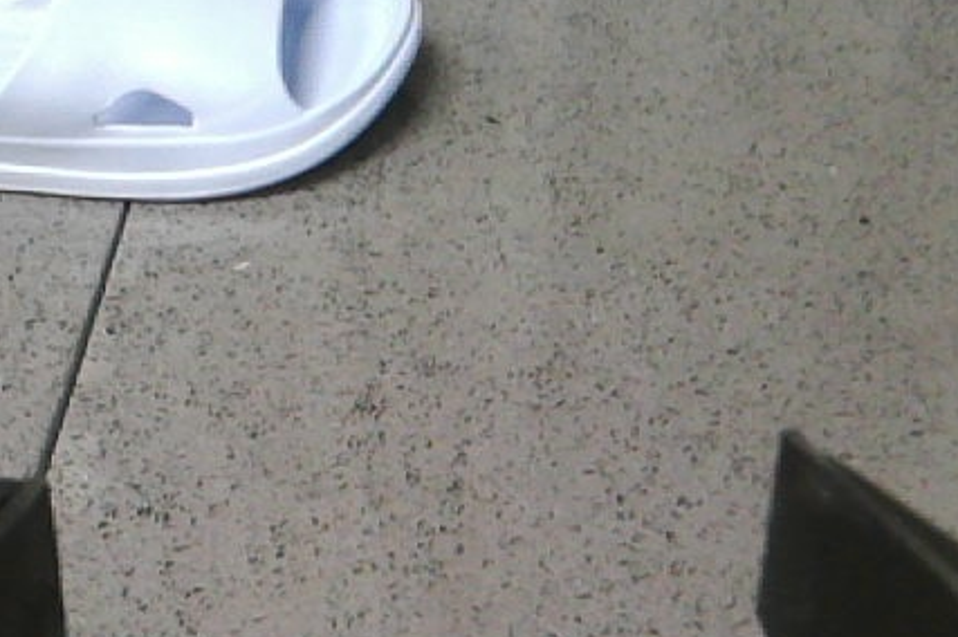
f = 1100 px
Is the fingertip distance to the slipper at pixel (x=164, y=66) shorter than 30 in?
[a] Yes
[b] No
a
